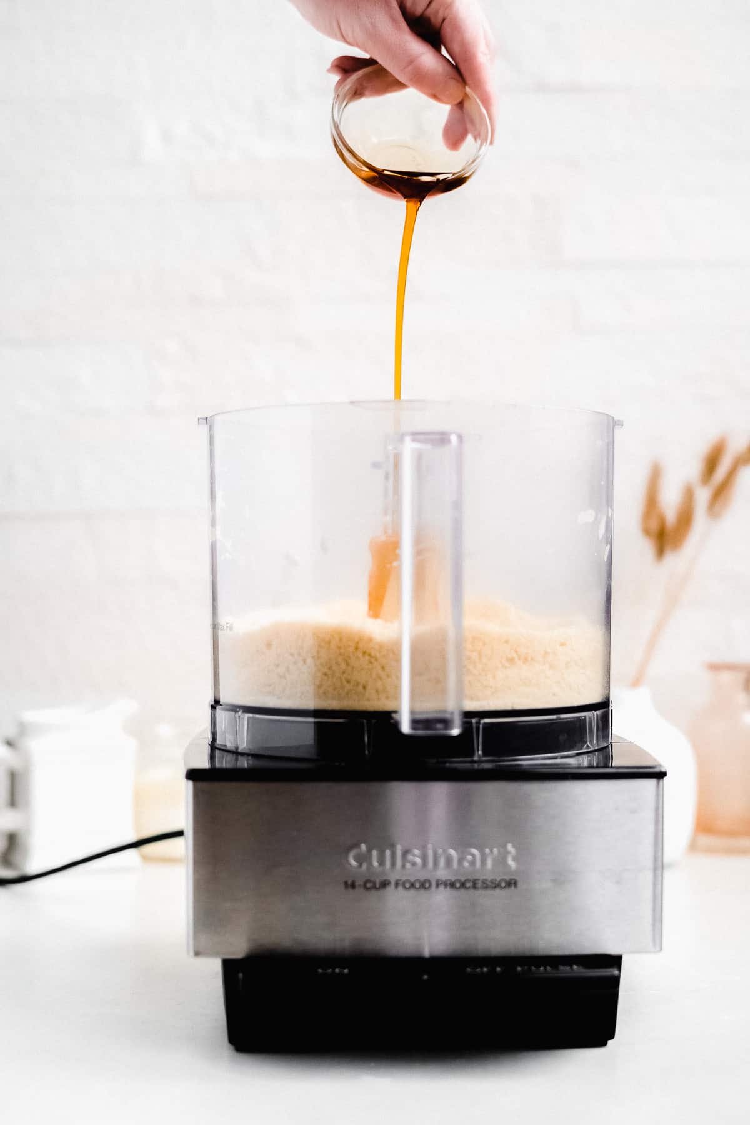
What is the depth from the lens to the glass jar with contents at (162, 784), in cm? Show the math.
Edges: (160, 723), (160, 863)
Real span across the line of sight ≈ 12.0 cm
Span in the image = 863 - 723 = 140 px
Focal length ≈ 1060 px
Depth = focal length * real span / span in the image = 1060 * 12.0 / 140 = 90.9 cm
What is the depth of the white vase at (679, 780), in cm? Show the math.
Edges: (616, 689), (681, 859)
Real span across the line of sight ≈ 15.2 cm
Span in the image = sqrt((681 - 616)^2 + (859 - 689)^2) = 182 px
Depth = focal length * real span / span in the image = 1060 * 15.2 / 182 = 88.5 cm
